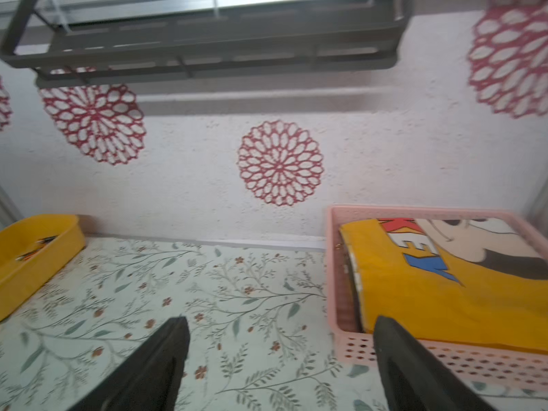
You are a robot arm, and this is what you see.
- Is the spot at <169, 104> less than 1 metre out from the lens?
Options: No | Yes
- Yes
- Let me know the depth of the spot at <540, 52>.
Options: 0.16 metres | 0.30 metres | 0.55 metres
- 0.30 metres
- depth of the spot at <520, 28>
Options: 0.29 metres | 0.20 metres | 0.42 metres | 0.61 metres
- 0.29 metres
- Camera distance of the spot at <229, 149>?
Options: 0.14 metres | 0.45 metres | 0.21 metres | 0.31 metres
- 0.45 metres
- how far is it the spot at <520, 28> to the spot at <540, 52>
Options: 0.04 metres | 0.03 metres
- 0.04 metres
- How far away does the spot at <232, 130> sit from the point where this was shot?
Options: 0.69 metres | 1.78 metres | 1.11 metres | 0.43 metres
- 0.43 metres
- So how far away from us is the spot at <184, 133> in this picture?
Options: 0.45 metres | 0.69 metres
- 0.45 metres
